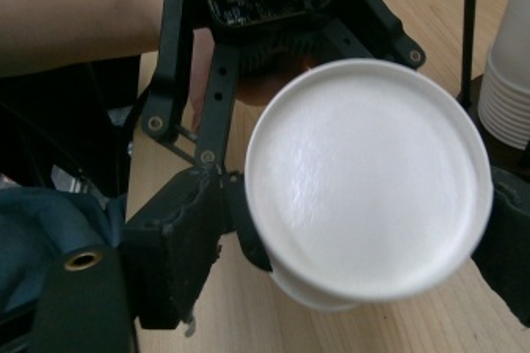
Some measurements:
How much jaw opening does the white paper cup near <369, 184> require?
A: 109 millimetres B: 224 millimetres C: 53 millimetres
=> C
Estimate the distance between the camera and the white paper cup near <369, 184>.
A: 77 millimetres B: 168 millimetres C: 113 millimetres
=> A
